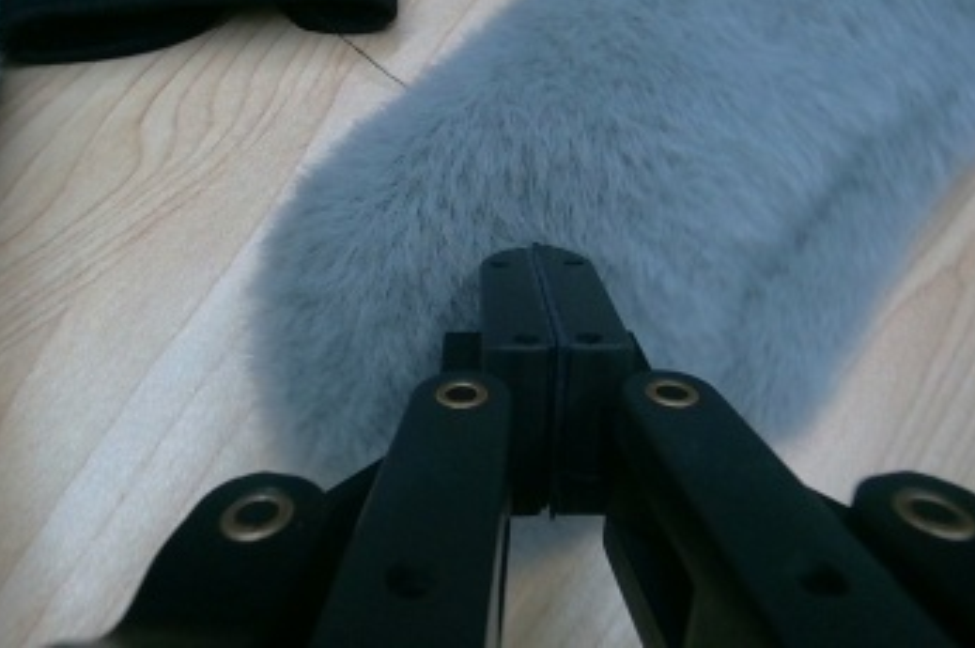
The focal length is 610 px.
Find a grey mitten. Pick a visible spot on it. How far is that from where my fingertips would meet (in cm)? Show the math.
Where the fingertips would meet: pixel (545, 321), depth ≈ 11.2 cm
Grey mitten: pixel (711, 128), depth ≈ 12.7 cm
Ahead = object depth − fingertip depth = 12.7 − 11.2 = 1.5 cm
Right of the fingertips ≈ 3.6 cm
Down from the fingertips ≈ -4.0 cm
Total distance = √(ahead² + right² + down²) = √(1.5² + 3.6² + (-4.0)²) = 5.6 cm
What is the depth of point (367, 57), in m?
0.15
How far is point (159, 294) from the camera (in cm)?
12.5
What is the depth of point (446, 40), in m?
0.15
